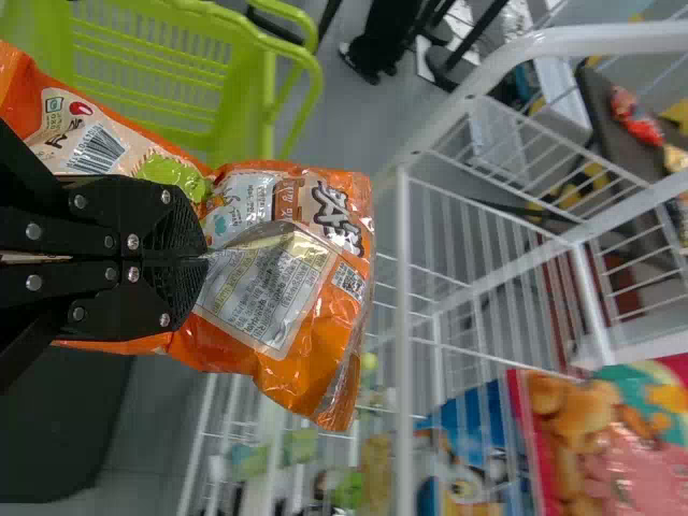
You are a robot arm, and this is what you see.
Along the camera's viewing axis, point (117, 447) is 998 mm out.
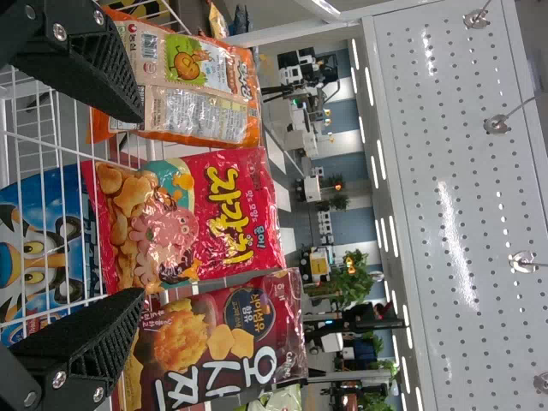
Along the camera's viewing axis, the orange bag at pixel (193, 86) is 427 mm out.
